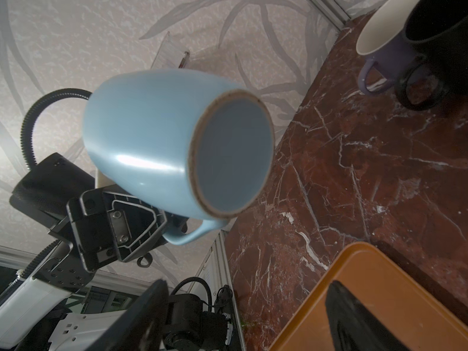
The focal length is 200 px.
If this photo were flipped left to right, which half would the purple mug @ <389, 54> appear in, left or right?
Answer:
left
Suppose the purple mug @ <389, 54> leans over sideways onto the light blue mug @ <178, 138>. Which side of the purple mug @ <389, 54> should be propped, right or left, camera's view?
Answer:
left
